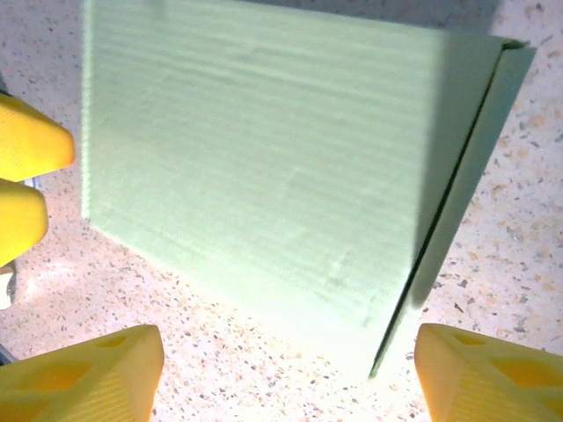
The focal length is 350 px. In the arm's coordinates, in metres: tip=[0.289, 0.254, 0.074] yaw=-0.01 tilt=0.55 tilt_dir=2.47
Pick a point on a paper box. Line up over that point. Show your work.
Paper box: at (233, 162)
Going straight down, the gripper lands at: (313, 315)
Offset right in the picture: about -0.025 m
Offset up in the picture: about 0.050 m
Picture right, in the arm's axes = (cos(yaw), sin(yaw)) = (cos(-0.01), sin(-0.01)) = (1.000, -0.010)
Picture up, in the arm's axes = (-sin(yaw), cos(yaw)) = (0.010, 1.000)
Move = offset right * picture right + offset up * picture up = -0.025 * (1.000, -0.010) + 0.050 * (0.010, 1.000) = (-0.025, 0.050) m
Goal = tip + move = (0.289, 0.254) + (-0.025, 0.050) = (0.264, 0.304) m
Distance to move = sqrt((-0.025)^2 + 0.050^2) = 0.056 m
Lined up to begin with (within 0.02 m)? 0.056 >= 0.02, so no
